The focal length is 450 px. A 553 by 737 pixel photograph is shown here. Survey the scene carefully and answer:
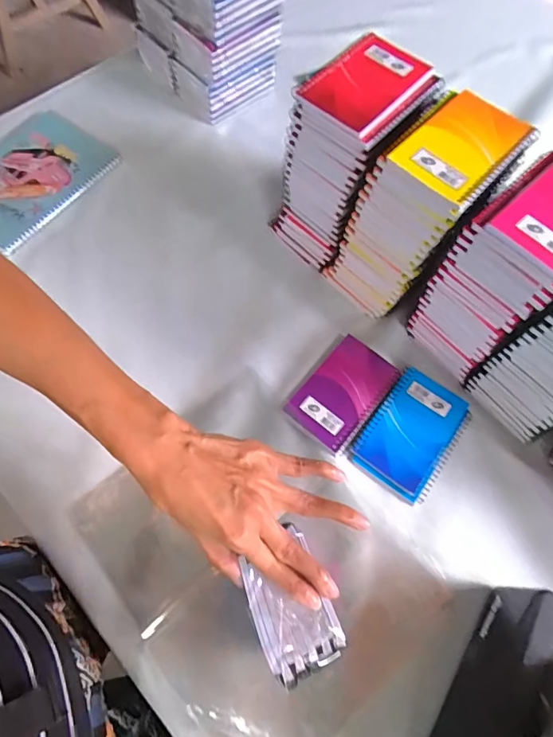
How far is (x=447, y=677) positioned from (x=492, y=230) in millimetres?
410

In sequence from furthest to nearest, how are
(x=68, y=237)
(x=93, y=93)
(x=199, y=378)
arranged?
(x=93, y=93) > (x=68, y=237) > (x=199, y=378)

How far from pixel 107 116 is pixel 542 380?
755 millimetres

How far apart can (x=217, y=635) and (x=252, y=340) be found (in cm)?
32.5

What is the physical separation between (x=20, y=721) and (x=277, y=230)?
0.560m

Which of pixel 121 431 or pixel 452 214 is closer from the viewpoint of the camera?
pixel 121 431

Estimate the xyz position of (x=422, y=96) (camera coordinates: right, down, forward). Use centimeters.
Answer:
(15.1, -28.2, 46.8)

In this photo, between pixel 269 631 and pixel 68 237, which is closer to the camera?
pixel 269 631

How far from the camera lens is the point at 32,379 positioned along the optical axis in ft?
1.033

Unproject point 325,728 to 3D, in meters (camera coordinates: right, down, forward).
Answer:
(0.045, 0.330, 0.413)

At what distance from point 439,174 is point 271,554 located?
13.82 inches

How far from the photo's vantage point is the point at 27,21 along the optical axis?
2.123 m

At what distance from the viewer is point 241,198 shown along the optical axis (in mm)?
659

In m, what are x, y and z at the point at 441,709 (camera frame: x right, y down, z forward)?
(0.149, 0.308, 0.407)

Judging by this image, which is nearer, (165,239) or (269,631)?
(269,631)

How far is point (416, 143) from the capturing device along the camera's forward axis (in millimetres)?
414

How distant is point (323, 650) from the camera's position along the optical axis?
321 millimetres

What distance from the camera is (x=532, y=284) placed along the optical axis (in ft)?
1.258

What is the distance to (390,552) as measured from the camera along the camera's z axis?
0.474 m

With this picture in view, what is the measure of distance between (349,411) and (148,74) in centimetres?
68.0

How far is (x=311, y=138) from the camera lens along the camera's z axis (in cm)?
47.1

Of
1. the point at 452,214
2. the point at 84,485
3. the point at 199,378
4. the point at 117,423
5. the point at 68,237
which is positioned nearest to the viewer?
the point at 117,423

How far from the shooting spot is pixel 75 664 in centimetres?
35.1
